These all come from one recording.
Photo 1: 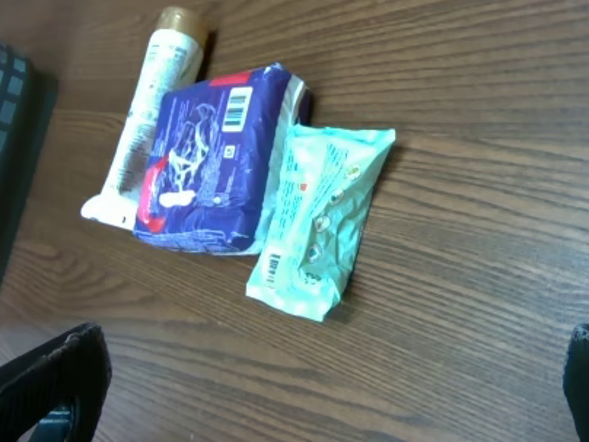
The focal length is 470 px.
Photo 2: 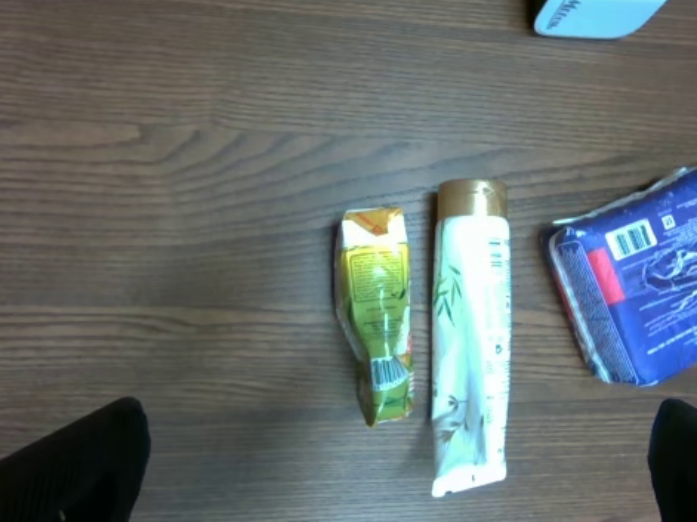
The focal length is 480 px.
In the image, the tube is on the right.
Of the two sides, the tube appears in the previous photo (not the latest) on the left.
